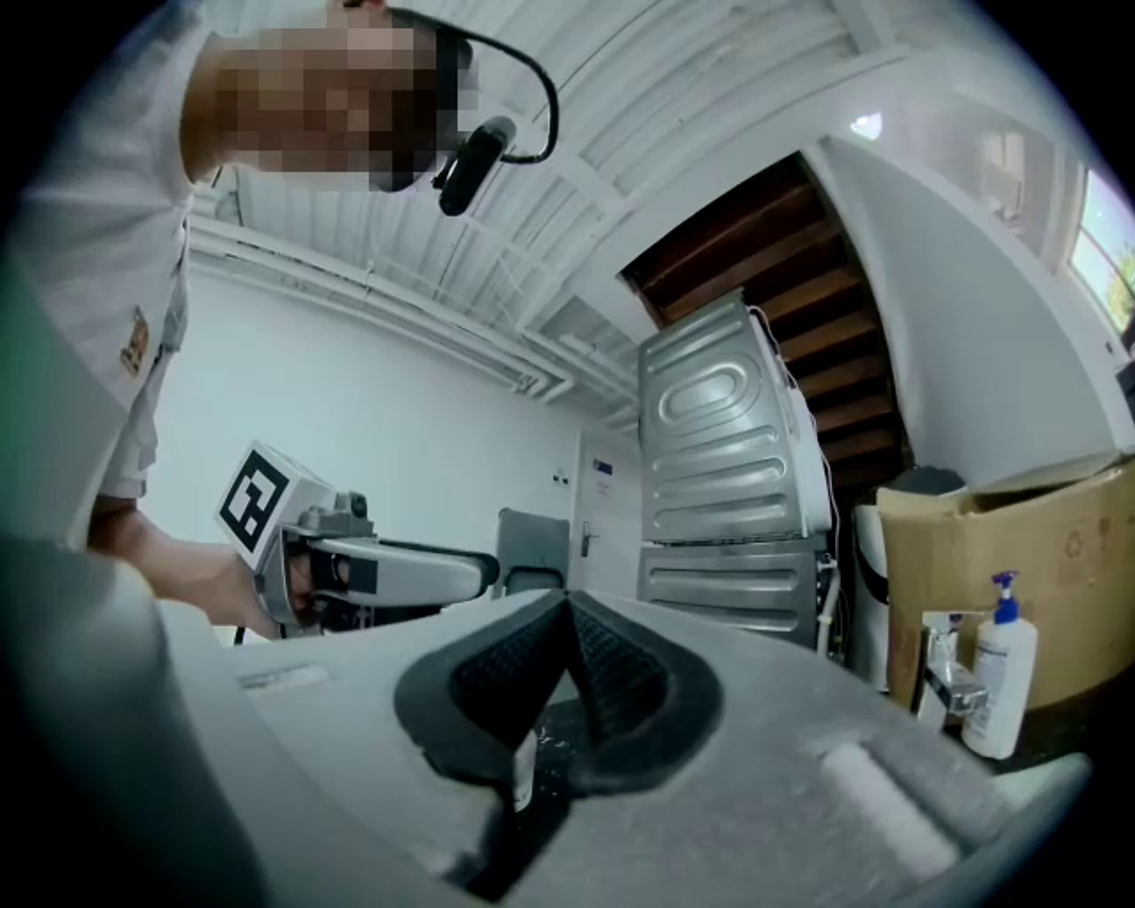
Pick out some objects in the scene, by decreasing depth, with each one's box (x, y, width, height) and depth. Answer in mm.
1. white door: [569, 433, 73, 165]; 2765 mm
2. gray chair: [493, 509, 76, 89]; 1957 mm
3. silver metal appliance: [638, 298, 194, 349]; 623 mm

